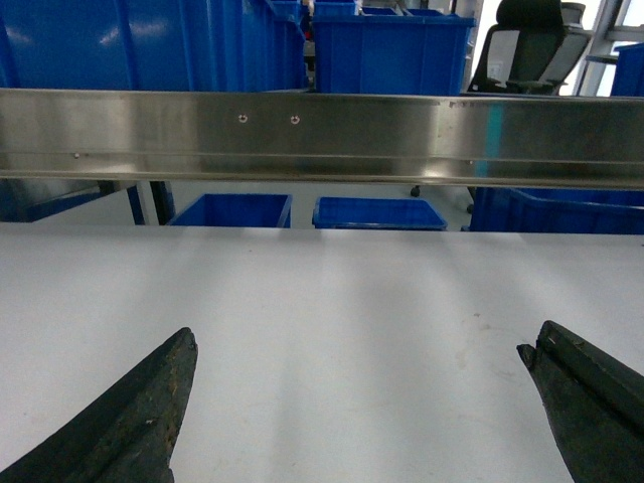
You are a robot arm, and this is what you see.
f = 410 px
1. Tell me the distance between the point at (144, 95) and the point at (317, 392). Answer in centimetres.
35.0cm
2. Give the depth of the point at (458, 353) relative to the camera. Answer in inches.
14.3in
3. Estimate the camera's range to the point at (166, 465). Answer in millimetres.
86mm
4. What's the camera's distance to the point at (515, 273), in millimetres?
478mm
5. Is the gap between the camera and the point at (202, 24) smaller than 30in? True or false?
true
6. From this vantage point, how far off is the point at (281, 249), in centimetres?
50.8cm
